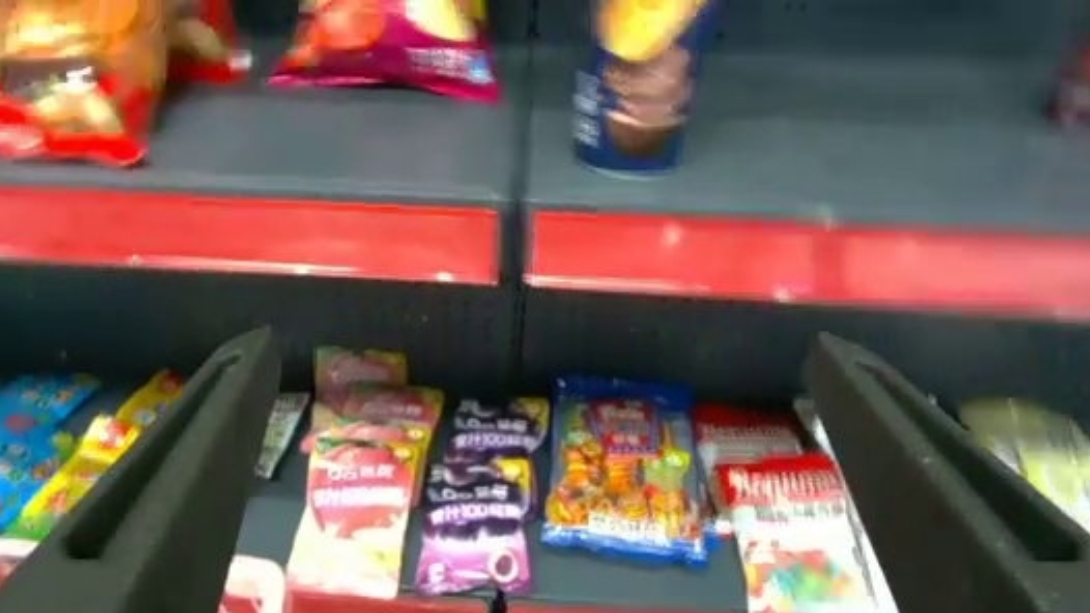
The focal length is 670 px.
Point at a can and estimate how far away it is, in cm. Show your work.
Location: (651, 34)
Edges: (584, 70), (694, 92)
Apparent size = sqrt((694 - 584)**2 + (92 - 70)**2) = 112 px
True size ~ 6.1 cm
Depth = focal length * true size / apparent size = 670 * 6.1 / 112 = 36.5 cm
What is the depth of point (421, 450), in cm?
73.0
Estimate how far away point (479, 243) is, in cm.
36.2
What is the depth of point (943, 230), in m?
0.343
